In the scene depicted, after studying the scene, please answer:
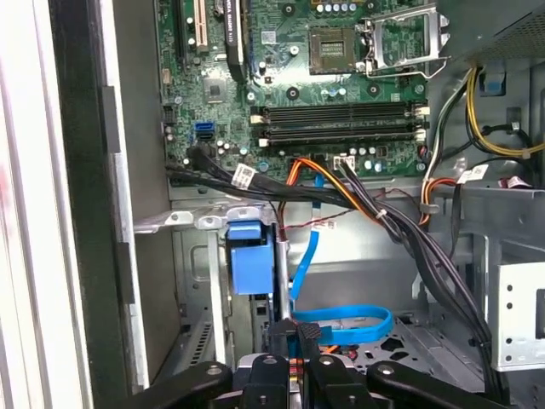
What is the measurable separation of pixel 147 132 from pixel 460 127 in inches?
11.35

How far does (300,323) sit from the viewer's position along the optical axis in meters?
0.159

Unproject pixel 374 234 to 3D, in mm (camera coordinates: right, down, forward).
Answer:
(106, 27, 344)

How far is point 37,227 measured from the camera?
33.7 cm

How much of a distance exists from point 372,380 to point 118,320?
12.4 centimetres

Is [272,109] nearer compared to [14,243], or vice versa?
[272,109]

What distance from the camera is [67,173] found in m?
0.160

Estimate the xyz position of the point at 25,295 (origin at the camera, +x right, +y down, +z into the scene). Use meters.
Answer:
(-0.252, 0.089, 0.343)

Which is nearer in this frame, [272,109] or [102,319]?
[102,319]

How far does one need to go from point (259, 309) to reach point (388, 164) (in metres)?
0.200

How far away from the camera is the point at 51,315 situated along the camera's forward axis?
1.133 feet

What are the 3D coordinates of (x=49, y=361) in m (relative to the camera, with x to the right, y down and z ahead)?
(-0.231, 0.160, 0.349)

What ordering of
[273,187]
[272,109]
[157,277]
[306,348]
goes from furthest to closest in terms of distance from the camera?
[272,109], [157,277], [273,187], [306,348]

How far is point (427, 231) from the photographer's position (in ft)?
0.986

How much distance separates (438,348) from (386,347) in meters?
0.045

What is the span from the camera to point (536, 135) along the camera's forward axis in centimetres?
32.4

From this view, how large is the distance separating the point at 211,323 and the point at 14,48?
0.325m

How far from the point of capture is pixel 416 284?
11.36 inches

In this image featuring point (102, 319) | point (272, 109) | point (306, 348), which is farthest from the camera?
point (272, 109)

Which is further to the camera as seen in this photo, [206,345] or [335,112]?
[335,112]

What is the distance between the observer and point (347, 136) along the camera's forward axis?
0.283 meters

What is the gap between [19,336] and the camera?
346mm

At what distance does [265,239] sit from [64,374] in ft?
1.017
